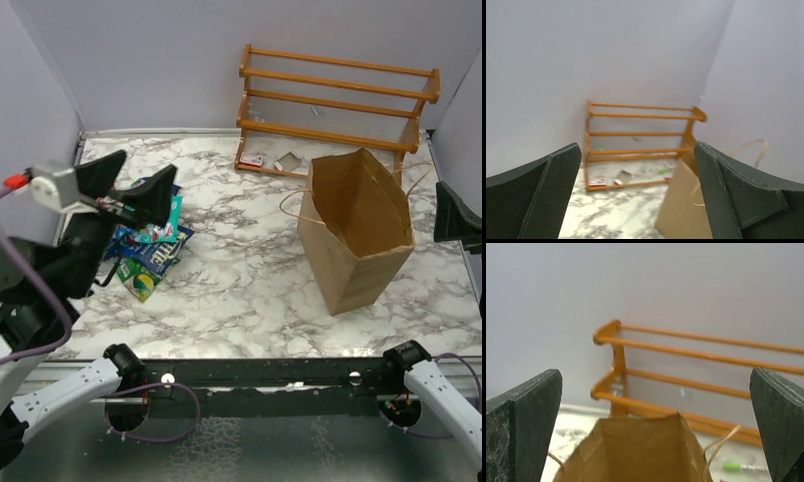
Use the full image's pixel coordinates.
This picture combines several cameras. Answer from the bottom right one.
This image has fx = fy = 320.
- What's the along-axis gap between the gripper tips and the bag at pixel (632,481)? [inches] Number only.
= 2.6
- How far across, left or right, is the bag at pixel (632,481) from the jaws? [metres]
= left 0.053
